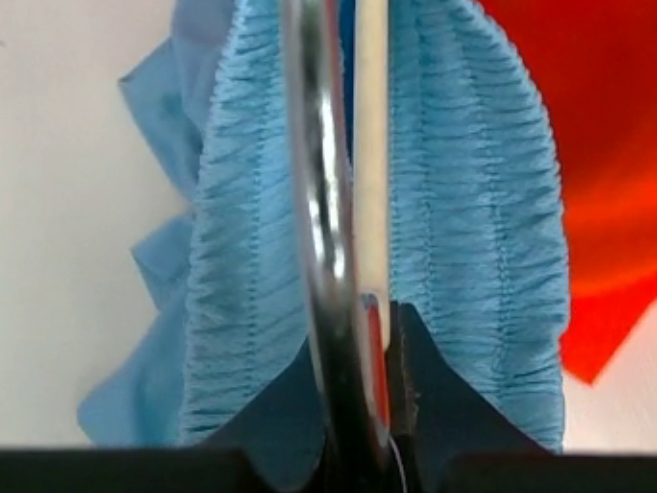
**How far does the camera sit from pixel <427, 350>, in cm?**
11.3cm

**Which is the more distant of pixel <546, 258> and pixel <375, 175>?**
pixel <546, 258>

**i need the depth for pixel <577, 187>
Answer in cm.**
32.0cm

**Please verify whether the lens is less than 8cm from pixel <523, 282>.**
nope

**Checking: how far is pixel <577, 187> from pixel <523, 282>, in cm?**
16.8cm

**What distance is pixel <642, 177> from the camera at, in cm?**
28.3cm

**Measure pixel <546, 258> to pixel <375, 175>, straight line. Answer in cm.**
5.8cm

